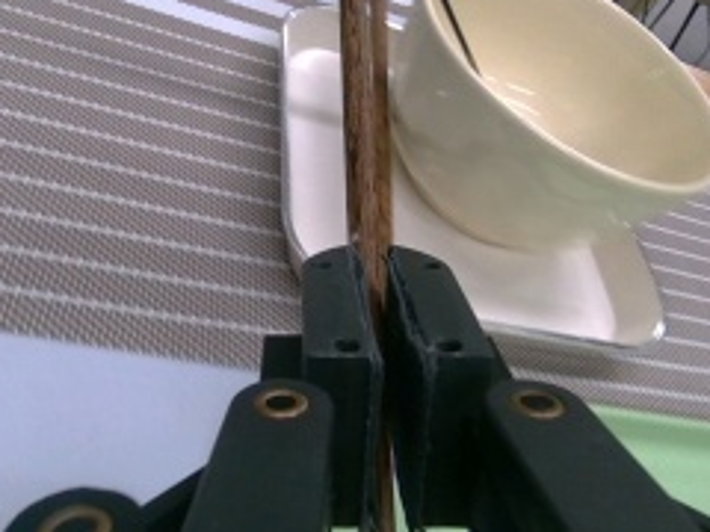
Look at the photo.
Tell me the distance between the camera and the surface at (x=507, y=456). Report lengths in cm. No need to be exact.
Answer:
7cm from the camera.
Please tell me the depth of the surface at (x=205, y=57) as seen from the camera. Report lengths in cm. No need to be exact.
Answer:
Depth: 25cm.
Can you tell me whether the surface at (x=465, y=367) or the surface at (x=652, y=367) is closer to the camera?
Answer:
The surface at (x=465, y=367) is closest.
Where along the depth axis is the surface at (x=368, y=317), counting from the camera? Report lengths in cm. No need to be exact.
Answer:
About 9cm.
